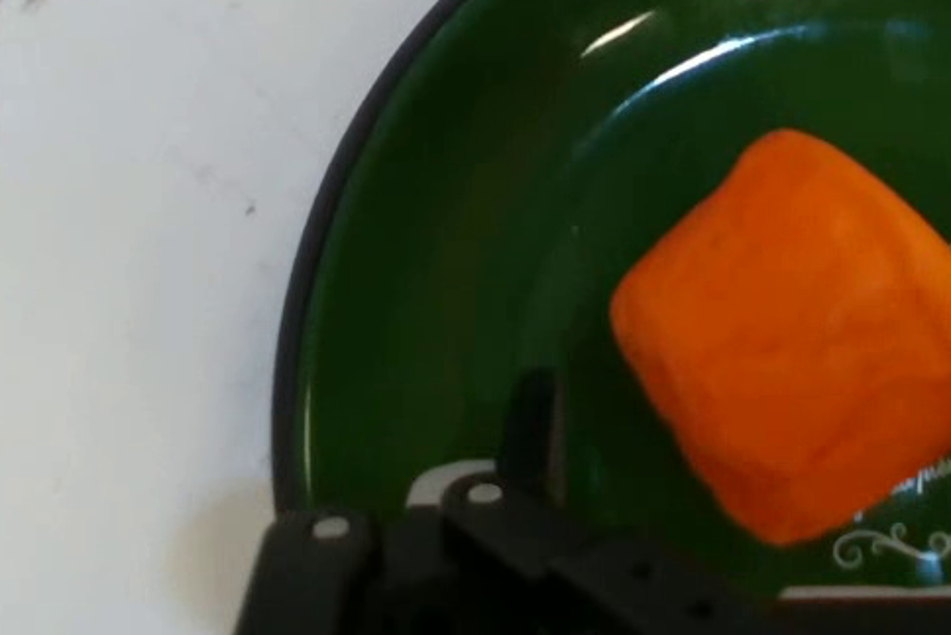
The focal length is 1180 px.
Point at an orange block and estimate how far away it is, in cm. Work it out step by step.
Pixel: (818, 350)
Opposite edges: (704, 202), (909, 476)
Span in the image = √((909 − 704)² + (476 − 202)²) = 342 px
Physical span ≈ 5.3 cm
Depth = focal length × physical span / span in the image = 1180 × 5.3 / 342 = 18.3 cm
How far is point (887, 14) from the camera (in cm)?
24.8
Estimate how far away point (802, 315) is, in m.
0.18
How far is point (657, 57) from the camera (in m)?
0.24
